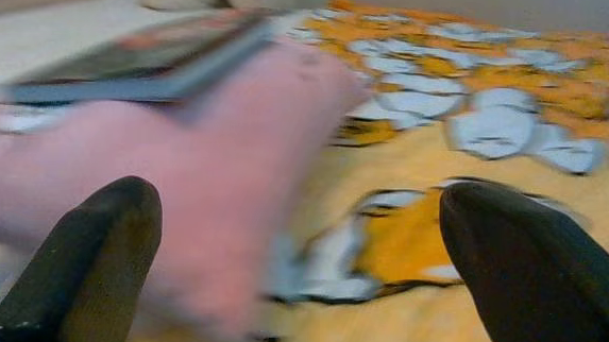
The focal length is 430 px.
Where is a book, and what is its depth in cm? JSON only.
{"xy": [168, 62], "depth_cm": 27.0}
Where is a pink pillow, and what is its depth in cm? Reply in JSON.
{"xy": [224, 155], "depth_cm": 24.9}
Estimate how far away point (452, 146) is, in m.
0.475
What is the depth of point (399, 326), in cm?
26.9
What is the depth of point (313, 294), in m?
0.282
